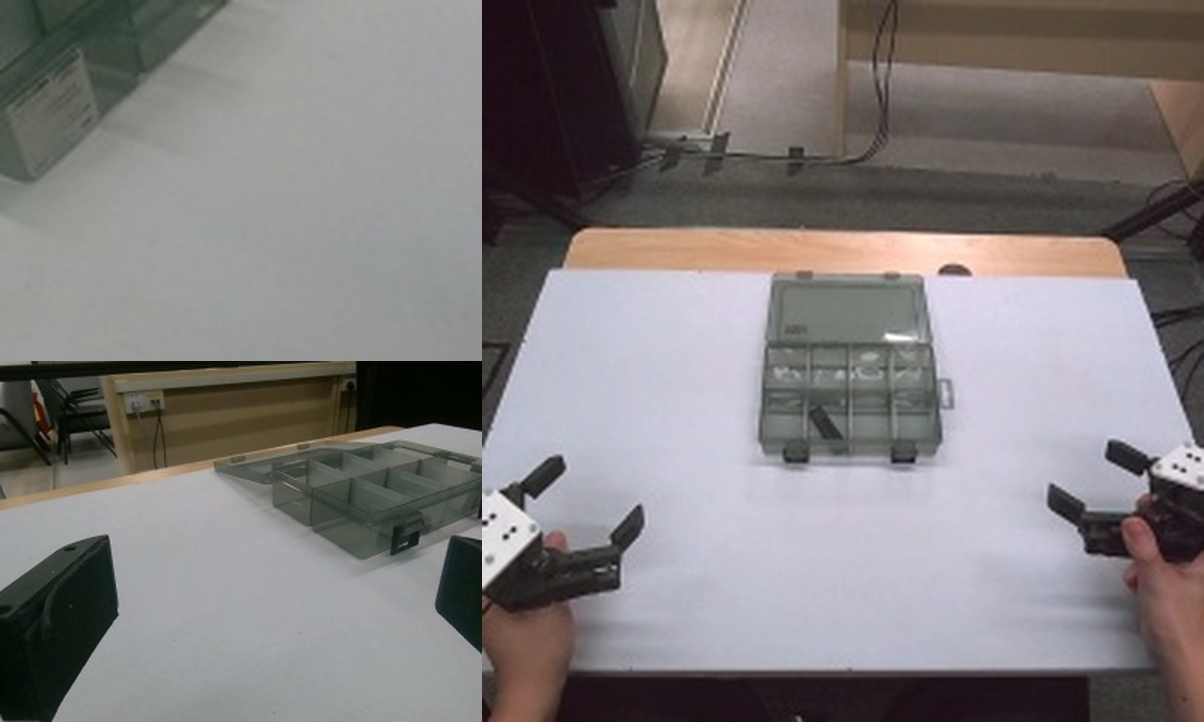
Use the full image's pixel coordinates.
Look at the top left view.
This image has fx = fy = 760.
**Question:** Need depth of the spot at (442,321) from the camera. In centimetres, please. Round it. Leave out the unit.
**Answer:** 18

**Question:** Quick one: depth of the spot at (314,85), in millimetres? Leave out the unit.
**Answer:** 261

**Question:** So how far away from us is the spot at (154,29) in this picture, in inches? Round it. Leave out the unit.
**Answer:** 11

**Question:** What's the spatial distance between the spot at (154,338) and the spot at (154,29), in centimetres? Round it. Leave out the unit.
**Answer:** 12

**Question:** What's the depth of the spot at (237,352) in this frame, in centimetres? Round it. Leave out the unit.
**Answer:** 18

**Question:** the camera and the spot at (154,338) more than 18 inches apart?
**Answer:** no

